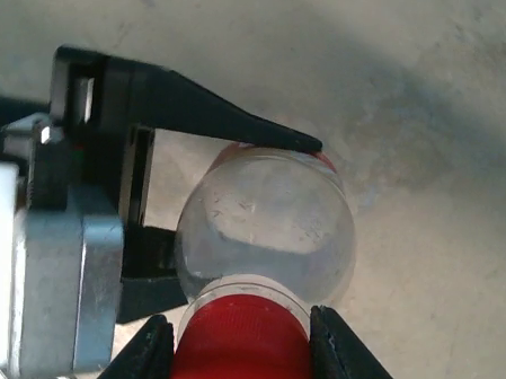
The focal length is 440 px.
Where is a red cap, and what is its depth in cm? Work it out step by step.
Position in the image: (240, 370)
Edge pixels: (171, 376), (310, 376)
Span in the image = 310 - 171 = 139 px
Actual span ≈ 2.8 cm
Distance = focal length · actual span / span in the image = 440 · 2.8 / 139 = 8.9 cm
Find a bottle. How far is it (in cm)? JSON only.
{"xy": [265, 243], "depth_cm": 13.9}
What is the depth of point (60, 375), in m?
0.105
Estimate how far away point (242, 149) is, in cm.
15.9
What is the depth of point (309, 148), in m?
0.169
